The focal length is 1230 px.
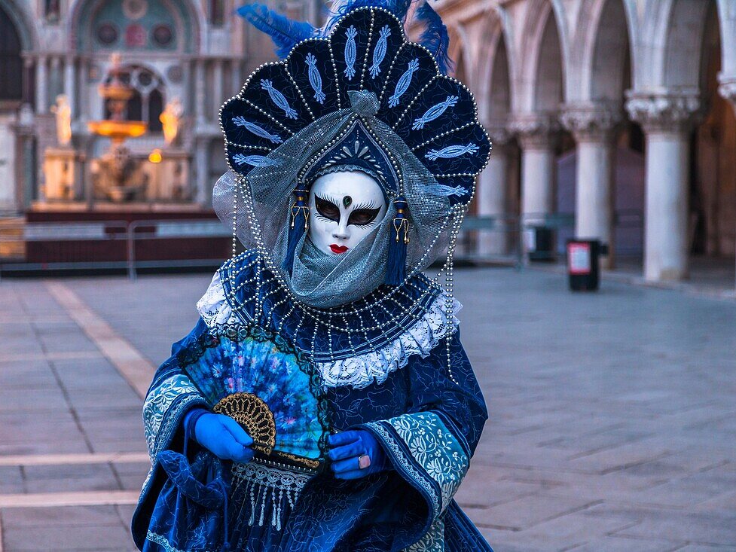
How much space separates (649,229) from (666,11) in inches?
117

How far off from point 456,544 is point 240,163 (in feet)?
3.52

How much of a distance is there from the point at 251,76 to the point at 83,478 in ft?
11.2

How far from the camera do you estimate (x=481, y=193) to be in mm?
24769

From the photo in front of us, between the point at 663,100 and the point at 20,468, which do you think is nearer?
the point at 20,468

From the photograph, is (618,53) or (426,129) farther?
(618,53)

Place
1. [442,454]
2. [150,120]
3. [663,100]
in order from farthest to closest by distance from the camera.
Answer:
[150,120]
[663,100]
[442,454]

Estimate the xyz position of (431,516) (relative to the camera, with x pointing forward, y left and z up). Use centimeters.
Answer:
(276, -14, -54)

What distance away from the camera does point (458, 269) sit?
2135cm

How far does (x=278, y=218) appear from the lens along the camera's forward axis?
2.97m

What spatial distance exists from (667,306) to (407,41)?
11.8 m

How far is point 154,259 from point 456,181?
17.7 meters

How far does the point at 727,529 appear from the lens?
4.96 meters

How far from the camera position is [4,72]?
45042 mm

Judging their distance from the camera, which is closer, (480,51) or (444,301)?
(444,301)

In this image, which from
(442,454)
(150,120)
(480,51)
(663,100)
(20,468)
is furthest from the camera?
(150,120)

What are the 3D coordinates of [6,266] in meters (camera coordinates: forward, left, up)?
(19.51, 5.72, 0.15)

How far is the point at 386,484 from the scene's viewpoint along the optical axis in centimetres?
283

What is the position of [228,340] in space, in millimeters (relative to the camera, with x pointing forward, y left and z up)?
(2878, 325, -151)

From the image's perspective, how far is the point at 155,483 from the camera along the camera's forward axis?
115 inches

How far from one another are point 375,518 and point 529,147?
19.9 meters

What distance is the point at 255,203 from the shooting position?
297 centimetres

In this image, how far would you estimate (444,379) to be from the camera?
9.51ft
